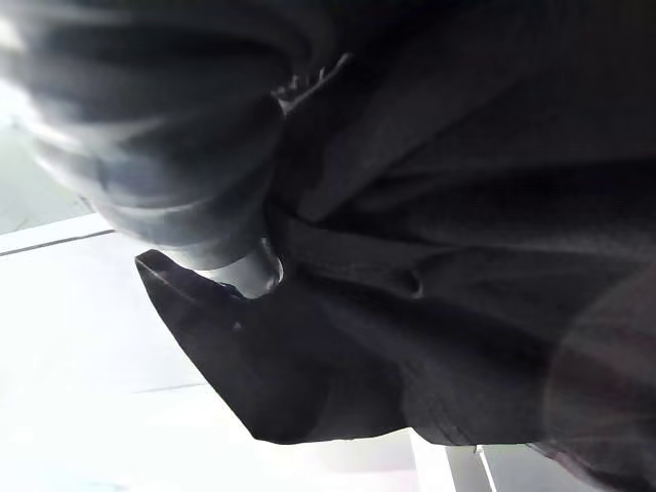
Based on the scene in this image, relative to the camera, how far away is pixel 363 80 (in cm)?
5.4

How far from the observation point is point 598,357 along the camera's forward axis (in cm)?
9.1

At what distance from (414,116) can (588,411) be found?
135 millimetres

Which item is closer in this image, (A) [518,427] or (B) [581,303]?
(B) [581,303]

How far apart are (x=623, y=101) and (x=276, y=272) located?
8.0 centimetres

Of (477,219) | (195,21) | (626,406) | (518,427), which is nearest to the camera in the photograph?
(195,21)

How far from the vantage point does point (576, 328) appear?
0.271 feet

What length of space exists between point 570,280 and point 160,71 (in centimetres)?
9.1

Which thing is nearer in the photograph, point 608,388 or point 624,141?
point 624,141

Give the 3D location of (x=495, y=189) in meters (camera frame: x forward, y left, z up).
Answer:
(0.061, -0.035, 0.014)

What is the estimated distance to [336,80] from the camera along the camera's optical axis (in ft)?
0.181

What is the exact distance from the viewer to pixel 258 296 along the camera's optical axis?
9.9 centimetres

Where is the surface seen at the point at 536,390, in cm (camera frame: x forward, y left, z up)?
(11.2, -7.8, -4.8)

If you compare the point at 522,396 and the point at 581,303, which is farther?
the point at 522,396

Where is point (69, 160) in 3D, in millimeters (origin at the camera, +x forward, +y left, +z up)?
(42, 34, 13)

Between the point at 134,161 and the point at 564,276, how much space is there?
8.9 cm

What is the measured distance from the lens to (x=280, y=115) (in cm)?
5.1

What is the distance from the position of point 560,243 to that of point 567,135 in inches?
0.86

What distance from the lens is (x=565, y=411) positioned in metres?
0.123

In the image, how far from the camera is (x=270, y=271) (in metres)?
0.087

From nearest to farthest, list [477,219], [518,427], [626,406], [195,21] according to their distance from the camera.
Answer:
[195,21]
[477,219]
[626,406]
[518,427]

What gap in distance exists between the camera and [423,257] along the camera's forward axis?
0.075 m
